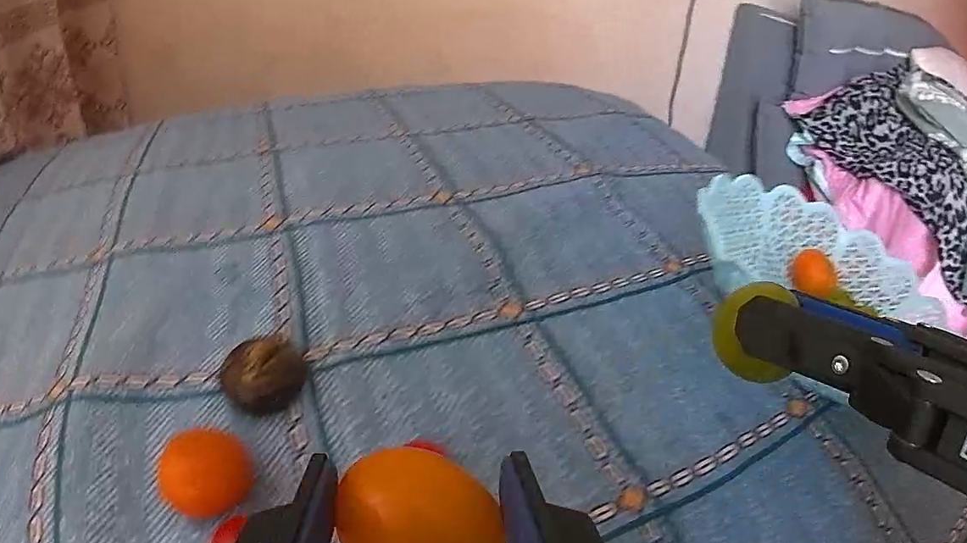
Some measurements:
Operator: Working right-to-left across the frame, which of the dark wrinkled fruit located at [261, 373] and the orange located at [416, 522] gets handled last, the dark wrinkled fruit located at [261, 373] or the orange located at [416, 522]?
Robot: the dark wrinkled fruit
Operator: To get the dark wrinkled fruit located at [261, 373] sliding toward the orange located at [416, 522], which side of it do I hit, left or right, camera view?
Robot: left
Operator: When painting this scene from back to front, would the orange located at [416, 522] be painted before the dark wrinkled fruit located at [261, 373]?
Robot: no
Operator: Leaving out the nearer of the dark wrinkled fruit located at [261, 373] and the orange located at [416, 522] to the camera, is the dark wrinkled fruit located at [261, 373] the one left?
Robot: yes
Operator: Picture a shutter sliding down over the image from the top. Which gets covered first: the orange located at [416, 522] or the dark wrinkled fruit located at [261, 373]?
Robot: the dark wrinkled fruit
